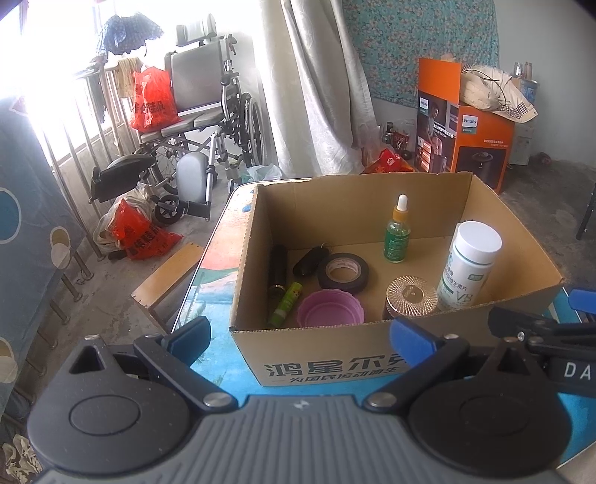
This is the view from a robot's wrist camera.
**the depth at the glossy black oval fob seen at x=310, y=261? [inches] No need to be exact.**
15in

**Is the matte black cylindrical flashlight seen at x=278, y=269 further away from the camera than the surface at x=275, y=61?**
Nope

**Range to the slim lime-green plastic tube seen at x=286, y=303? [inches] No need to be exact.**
13in

